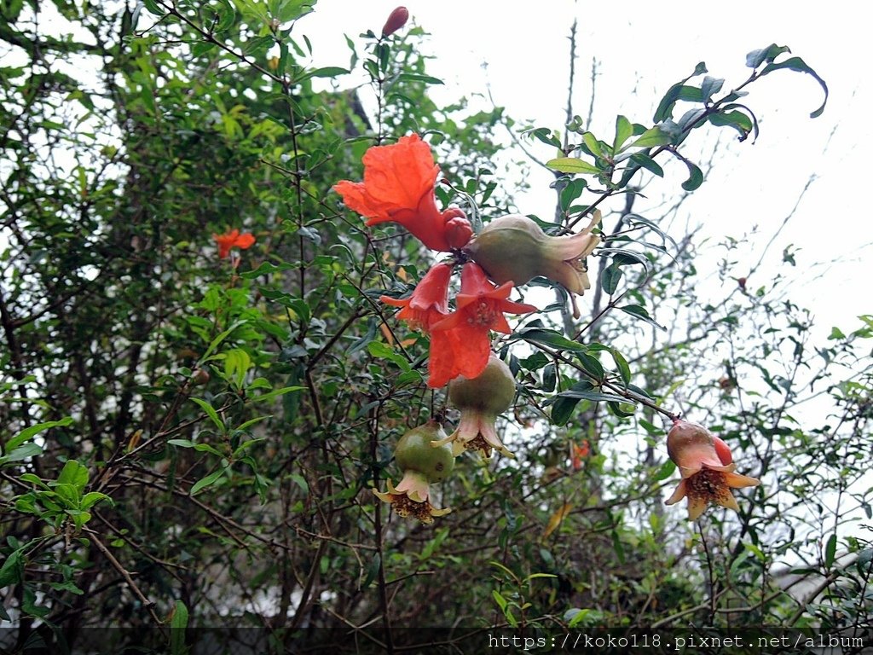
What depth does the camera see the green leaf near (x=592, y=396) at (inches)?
around 11.4 in

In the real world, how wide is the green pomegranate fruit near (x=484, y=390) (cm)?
around 2.7 cm

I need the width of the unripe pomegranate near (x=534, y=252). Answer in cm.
around 2.2 cm

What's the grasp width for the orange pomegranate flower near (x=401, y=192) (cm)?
around 3.3 cm

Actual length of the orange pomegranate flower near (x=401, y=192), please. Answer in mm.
around 49 mm

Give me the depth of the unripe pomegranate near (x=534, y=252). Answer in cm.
around 26.4 cm

